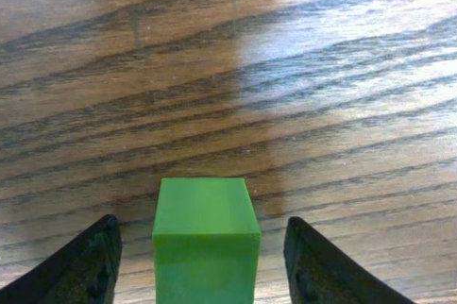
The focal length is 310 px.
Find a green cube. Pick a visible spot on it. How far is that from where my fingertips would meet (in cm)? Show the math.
Where the fingertips would meet: at (205, 232), depth ≈ 9.9 cm
Green cube: at (207, 231), depth ≈ 7.5 cm
Forward = object depth - fingertip depth = 7.5 - 9.9 = -2.4 cm
Right of the fingertips ≈ 0.0 cm
Down from the fingertips ≈ -0.8 cm
Distance = √(forward² + right² + down²) = √((-2.4)² + 0.0² + (-0.8)²) = 2.5 cm
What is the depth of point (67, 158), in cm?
9.2
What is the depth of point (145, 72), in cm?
8.4
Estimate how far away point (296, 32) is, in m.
0.082
